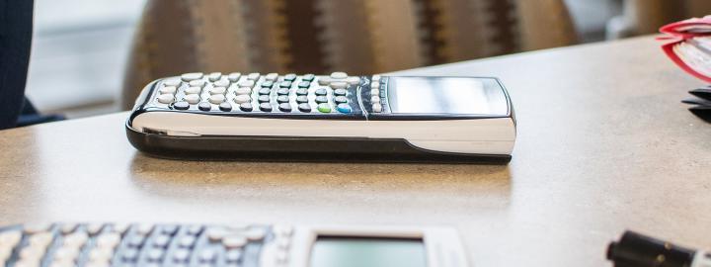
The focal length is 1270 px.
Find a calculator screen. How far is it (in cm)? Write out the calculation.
Pixel: (446, 96)
Edges: (388, 93), (506, 98)
Size in pixels = sqrt((506 - 388)**2 + (98 - 93)**2) = 118 px
True size ~ 5.9 cm
Depth = focal length * true size / size in pixels = 1270 * 5.9 / 118 = 63.5 cm
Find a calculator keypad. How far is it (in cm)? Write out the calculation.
Pixel: (259, 92)
Edges: (156, 92), (355, 94)
Size in pixels = sqrt((355 - 156)**2 + (94 - 92)**2) = 199 px
True size ~ 10.0 cm
Depth = focal length * true size / size in pixels = 1270 * 10.0 / 199 = 63.8 cm
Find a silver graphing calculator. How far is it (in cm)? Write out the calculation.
Pixel: (325, 117)
Edges: (129, 117), (514, 120)
Size in pixels = sqrt((514 - 129)**2 + (120 - 117)**2) = 385 px
True size ~ 18.5 cm
Depth = focal length * true size / size in pixels = 1270 * 18.5 / 385 = 61.0 cm
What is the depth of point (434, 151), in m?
0.608
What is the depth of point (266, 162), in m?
0.618
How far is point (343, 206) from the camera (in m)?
0.575
